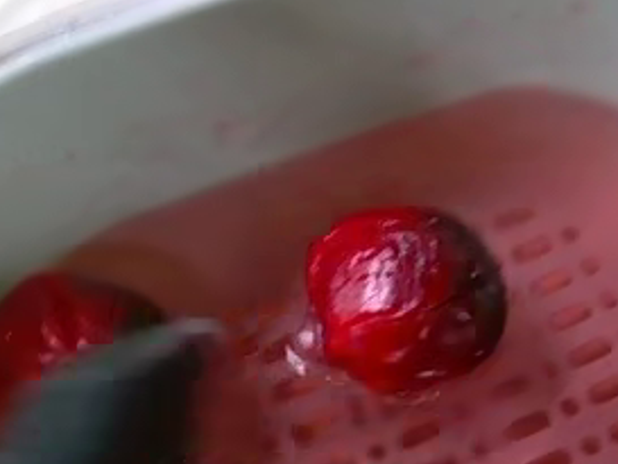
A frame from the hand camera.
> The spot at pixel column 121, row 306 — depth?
Around 146 millimetres.
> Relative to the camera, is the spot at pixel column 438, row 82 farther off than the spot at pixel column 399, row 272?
Yes
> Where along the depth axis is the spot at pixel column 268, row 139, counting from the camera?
The spot at pixel column 268, row 139 sits about 154 millimetres away.
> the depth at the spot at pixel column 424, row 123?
Close to 163 millimetres.
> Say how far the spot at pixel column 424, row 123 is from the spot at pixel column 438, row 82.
Best guess: 10 millimetres.
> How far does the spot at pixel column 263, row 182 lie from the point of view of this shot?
Estimated at 160 millimetres.
